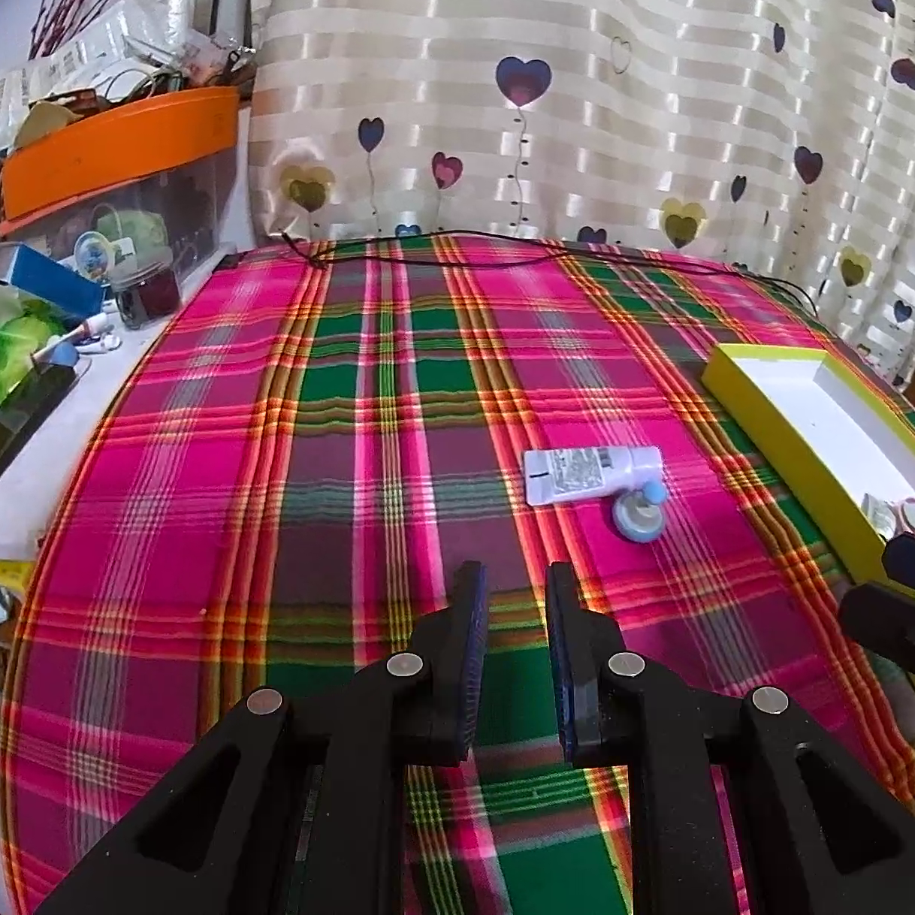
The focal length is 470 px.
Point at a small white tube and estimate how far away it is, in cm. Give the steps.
Position in the image: (576, 472)
Edges: (525, 479), (662, 470)
Apparent size = sqrt((662 - 525)**2 + (479 - 470)**2) = 137 px
True size ~ 7.0 cm
Distance = focal length * true size / apparent size = 470 * 7.0 / 137 = 24.0 cm
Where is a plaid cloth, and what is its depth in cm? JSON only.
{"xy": [284, 489], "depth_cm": 21.2}
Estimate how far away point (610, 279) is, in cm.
47.2
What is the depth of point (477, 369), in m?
0.305
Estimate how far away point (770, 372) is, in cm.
34.7
